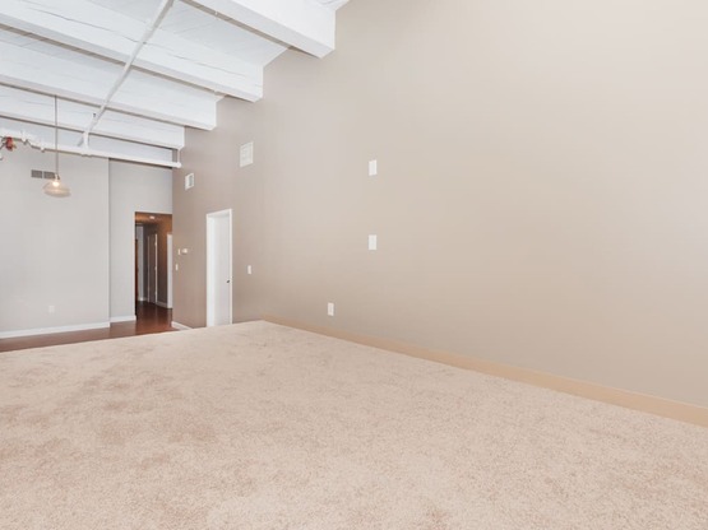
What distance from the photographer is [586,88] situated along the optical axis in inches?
99.5

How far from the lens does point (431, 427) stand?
6.70ft

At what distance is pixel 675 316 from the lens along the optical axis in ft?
7.45

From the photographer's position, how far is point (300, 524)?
1280mm

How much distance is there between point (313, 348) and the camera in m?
3.70

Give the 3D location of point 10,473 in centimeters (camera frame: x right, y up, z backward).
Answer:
(-138, -84, -149)

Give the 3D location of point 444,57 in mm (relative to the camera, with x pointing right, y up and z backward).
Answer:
(732, 1694, -3221)

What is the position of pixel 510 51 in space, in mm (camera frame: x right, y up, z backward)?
(1117, 1533, -2852)

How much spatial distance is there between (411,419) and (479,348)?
1.17 meters

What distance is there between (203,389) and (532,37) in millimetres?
3283

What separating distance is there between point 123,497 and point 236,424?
675 millimetres

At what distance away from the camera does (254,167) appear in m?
5.48

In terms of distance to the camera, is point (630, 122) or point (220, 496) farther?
point (630, 122)

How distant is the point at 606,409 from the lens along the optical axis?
237 centimetres

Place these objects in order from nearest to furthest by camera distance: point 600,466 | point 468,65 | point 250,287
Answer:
point 600,466
point 468,65
point 250,287

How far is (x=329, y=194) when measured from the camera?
428 cm

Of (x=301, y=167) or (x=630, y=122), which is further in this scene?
(x=301, y=167)

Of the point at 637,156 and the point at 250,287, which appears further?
the point at 250,287

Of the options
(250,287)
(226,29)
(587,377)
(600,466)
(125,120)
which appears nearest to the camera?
(600,466)

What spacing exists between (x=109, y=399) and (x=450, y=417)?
2.03 metres

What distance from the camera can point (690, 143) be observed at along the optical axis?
7.23ft

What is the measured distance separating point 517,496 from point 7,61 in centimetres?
678

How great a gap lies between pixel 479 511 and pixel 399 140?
2955 mm
